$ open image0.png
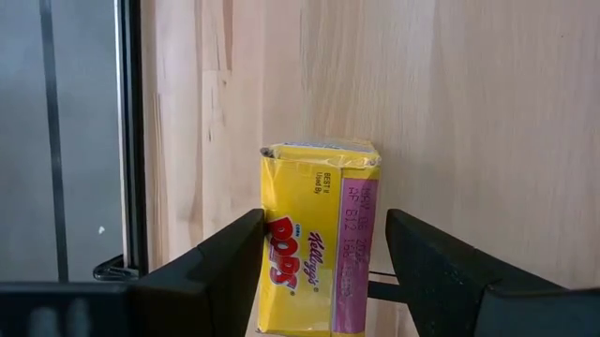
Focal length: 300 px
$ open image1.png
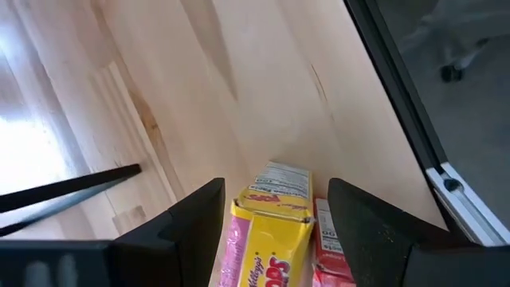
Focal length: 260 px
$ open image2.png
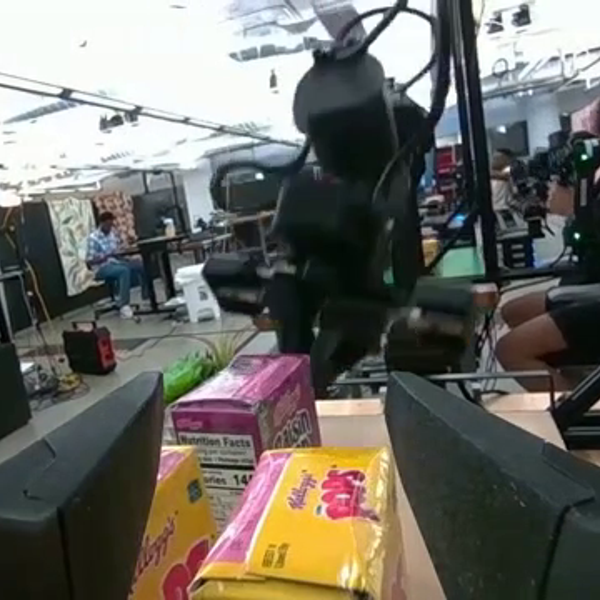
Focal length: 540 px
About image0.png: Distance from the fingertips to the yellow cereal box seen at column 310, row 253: 0.013 meters.
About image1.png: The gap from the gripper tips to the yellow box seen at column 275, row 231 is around 0.040 meters.
